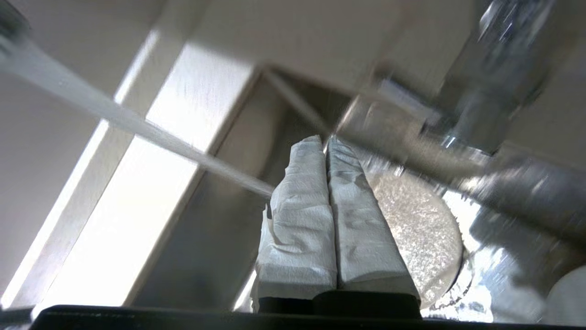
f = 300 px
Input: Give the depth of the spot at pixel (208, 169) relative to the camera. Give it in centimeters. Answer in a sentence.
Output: From the lens, the spot at pixel (208, 169) is about 36.9 centimeters away.
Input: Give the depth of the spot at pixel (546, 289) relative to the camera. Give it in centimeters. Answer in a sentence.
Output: From the lens, the spot at pixel (546, 289) is about 34.1 centimeters away.
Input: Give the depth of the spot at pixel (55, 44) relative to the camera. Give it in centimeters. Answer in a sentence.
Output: From the lens, the spot at pixel (55, 44) is about 33.8 centimeters away.
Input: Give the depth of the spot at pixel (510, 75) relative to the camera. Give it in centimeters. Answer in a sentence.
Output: From the lens, the spot at pixel (510, 75) is about 16.2 centimeters away.
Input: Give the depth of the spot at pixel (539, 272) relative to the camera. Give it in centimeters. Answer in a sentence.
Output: From the lens, the spot at pixel (539, 272) is about 34.8 centimeters away.
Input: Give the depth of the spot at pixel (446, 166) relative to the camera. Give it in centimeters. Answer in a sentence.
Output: From the lens, the spot at pixel (446, 166) is about 39.7 centimeters away.
